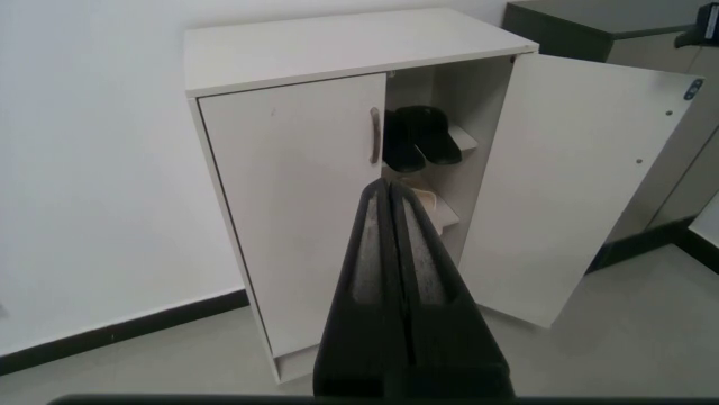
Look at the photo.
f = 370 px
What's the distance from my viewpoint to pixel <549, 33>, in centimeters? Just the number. 68.5
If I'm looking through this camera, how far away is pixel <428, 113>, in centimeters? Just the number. 74.2
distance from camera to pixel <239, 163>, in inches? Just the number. 18.5
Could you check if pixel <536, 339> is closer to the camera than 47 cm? No.
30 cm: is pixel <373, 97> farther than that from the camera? Yes.
